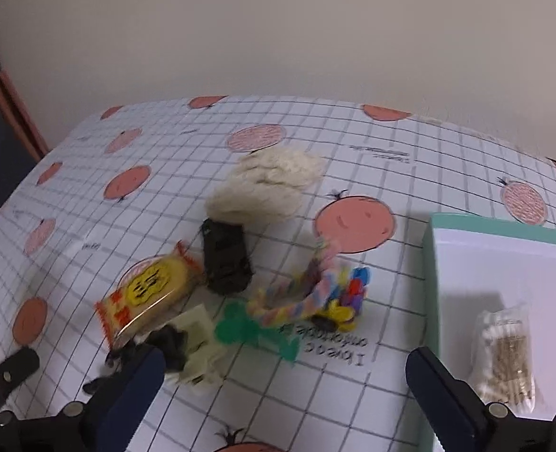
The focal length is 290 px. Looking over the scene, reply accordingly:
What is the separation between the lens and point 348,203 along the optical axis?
0.26m

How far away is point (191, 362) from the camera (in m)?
0.16

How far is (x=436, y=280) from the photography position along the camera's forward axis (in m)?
0.16

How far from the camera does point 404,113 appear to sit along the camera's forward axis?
34.7cm

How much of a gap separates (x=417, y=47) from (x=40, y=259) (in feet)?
1.85

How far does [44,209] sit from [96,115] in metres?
0.34

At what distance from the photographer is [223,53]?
1.380 ft

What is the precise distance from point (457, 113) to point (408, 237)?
0.24m

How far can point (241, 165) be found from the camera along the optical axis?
263mm

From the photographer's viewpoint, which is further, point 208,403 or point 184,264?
point 184,264

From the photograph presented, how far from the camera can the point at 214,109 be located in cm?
43.0

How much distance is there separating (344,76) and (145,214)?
0.32 meters

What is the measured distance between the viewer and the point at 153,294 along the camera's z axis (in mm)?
195

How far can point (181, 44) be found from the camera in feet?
1.44

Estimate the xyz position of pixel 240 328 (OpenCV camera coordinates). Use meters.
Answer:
(-0.023, 0.062, 0.170)

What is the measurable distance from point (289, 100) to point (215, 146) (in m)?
0.14

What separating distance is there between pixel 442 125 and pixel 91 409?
1.377 ft

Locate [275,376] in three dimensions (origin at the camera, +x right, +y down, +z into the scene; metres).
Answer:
(-0.002, 0.096, 0.169)

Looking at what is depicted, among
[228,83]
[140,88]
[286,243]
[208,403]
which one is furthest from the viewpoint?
[140,88]

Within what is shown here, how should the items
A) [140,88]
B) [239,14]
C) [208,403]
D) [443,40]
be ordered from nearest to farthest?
[208,403], [443,40], [239,14], [140,88]

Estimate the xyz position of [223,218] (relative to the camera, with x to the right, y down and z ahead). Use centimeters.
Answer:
(-4.2, -0.6, 22.0)

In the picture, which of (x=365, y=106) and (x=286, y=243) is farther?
(x=365, y=106)
